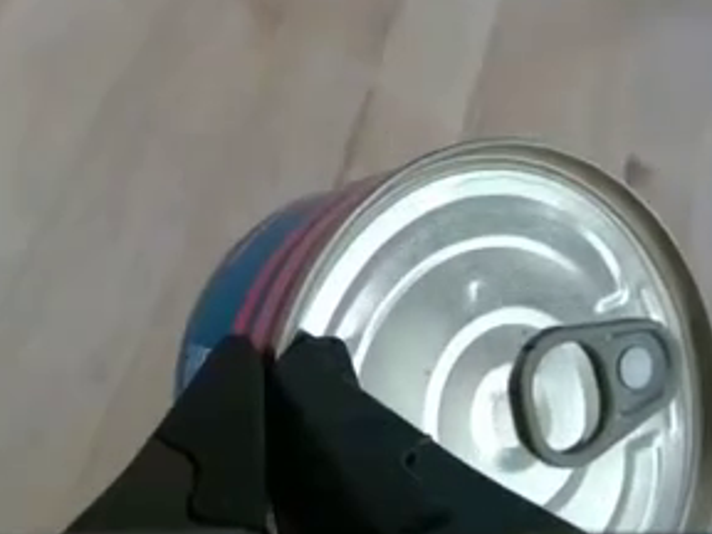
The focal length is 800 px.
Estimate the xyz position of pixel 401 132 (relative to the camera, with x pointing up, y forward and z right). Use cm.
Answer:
(5.7, 34.5, 1.8)

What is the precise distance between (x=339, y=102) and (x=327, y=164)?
0.093 ft

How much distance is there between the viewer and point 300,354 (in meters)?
0.101

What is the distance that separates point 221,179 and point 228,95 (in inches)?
1.35

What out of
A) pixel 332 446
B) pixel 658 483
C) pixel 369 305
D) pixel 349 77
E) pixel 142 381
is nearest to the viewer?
pixel 332 446

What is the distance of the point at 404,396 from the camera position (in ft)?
0.403

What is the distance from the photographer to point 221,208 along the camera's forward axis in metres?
0.288

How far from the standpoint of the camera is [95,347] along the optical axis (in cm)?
25.1

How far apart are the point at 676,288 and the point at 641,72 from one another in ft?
1.086

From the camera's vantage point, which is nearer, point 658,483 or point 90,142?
point 658,483

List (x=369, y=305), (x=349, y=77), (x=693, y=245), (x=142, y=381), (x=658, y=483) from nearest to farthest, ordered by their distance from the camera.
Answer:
1. (x=369, y=305)
2. (x=658, y=483)
3. (x=142, y=381)
4. (x=349, y=77)
5. (x=693, y=245)

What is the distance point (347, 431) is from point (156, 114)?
224mm

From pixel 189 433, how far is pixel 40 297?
0.615 feet

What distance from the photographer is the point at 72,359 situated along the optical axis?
0.805ft

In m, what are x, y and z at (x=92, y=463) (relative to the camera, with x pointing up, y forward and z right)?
(-0.062, 0.243, -0.082)

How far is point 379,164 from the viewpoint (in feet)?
1.096

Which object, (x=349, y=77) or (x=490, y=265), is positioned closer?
(x=490, y=265)

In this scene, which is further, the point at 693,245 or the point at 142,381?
the point at 693,245

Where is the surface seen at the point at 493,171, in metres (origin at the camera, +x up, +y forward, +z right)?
(0.015, 0.134, 0.021)

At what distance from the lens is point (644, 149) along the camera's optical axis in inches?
17.06

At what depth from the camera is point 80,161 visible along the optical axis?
260mm

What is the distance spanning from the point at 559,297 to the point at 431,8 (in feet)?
0.862

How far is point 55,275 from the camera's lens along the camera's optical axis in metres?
0.247
